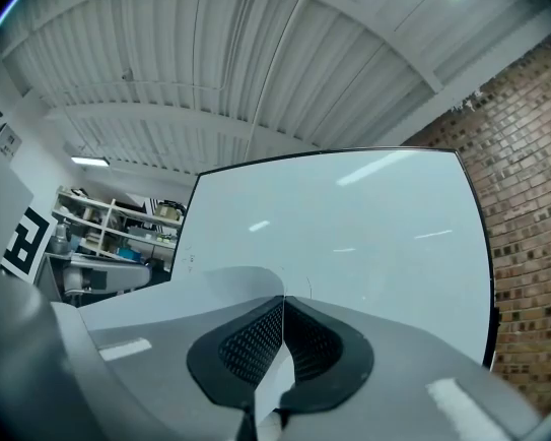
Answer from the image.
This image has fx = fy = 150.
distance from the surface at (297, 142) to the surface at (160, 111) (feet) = 6.1
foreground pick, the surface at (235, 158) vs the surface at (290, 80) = surface at (290, 80)
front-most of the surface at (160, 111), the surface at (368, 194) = surface at (368, 194)
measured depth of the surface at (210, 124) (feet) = 5.4
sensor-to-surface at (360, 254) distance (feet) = 1.2
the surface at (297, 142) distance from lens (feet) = 6.2
